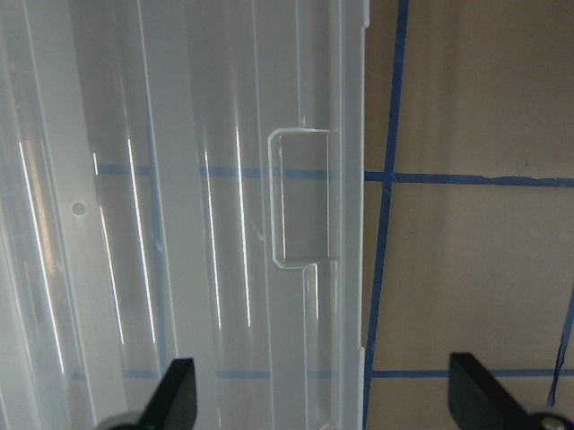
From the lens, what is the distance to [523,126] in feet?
1.417

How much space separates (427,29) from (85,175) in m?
0.365

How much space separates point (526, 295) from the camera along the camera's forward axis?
481 millimetres

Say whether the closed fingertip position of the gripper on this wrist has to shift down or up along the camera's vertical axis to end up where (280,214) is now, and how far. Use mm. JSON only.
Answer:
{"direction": "up", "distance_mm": 58}

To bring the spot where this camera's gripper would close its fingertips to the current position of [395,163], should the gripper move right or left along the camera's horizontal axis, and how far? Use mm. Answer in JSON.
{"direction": "right", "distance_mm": 99}

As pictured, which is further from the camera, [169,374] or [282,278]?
[282,278]

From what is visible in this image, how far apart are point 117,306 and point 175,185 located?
0.498 feet

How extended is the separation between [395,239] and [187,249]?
22.5cm

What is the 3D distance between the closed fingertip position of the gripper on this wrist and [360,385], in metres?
0.137

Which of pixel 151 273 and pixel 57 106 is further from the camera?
pixel 151 273

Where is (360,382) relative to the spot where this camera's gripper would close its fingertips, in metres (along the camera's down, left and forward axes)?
(0.055, -0.036, 0.119)

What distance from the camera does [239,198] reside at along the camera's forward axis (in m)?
0.435

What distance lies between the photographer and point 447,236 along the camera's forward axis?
45.8cm

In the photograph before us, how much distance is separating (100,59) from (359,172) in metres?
0.292

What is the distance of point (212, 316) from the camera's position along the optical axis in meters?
0.468

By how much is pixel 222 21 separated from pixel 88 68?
13.5cm

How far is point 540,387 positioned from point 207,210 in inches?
18.15

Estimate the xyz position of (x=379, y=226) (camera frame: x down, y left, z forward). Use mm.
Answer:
(12, -98, 451)

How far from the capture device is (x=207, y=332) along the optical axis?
472 millimetres

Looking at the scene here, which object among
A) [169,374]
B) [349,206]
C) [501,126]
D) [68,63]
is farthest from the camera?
[501,126]

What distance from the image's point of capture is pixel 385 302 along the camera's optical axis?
0.475 m

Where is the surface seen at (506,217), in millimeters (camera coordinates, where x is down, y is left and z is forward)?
(2, -238, 456)

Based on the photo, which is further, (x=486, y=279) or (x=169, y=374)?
(x=486, y=279)

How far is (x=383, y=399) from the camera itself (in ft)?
1.666

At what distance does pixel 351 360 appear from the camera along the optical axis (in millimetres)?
272

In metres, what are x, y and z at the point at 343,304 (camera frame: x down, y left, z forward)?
(0.054, -0.034, 0.254)

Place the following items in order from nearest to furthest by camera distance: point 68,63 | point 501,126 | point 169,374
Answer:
1. point 169,374
2. point 68,63
3. point 501,126
